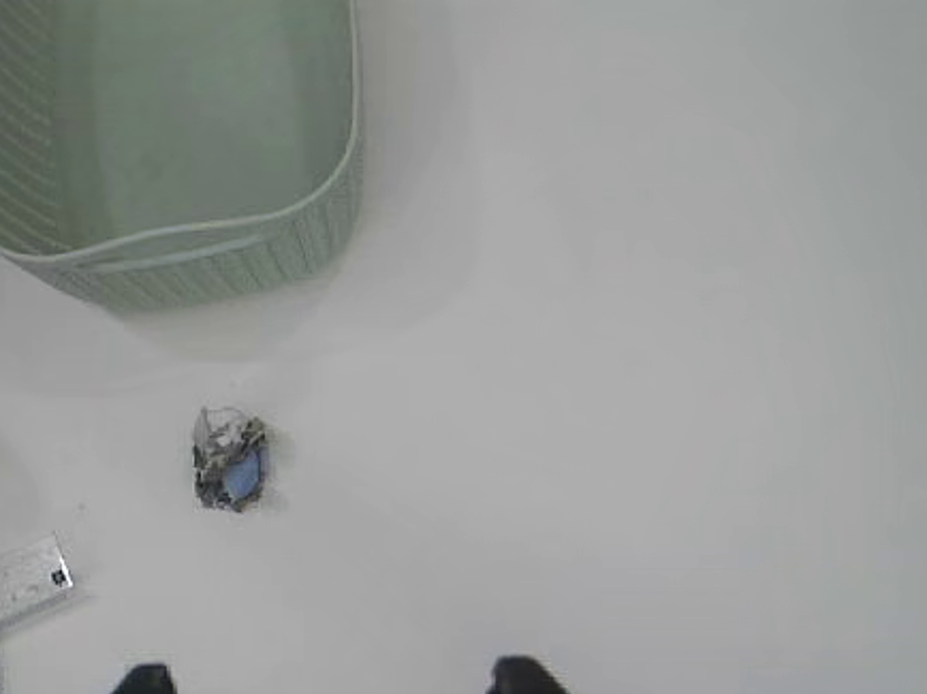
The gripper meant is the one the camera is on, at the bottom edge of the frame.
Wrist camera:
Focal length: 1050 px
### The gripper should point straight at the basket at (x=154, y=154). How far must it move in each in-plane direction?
Left by 68 millimeters, up by 7 millimeters.

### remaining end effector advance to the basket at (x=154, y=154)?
394 millimeters.

